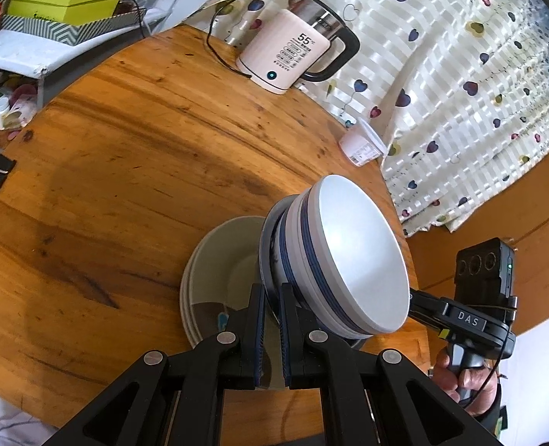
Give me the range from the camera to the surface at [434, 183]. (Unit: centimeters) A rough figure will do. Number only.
93
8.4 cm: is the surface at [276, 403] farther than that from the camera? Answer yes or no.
yes
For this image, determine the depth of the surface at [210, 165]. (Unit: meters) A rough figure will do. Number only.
0.25
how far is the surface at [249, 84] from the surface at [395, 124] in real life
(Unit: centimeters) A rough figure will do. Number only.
50
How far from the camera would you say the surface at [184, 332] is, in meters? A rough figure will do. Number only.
0.15
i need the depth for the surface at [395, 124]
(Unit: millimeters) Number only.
654
